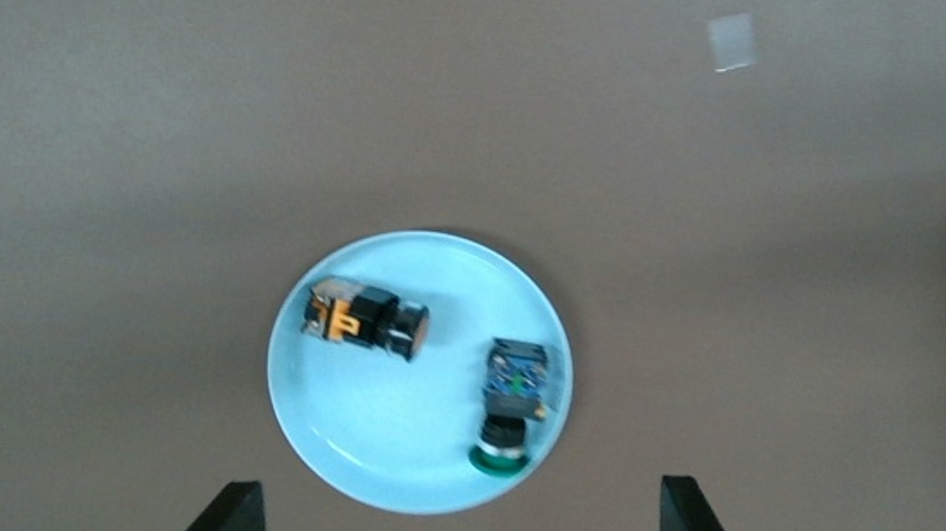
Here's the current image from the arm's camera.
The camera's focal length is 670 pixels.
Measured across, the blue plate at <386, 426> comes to 18.5 centimeters.
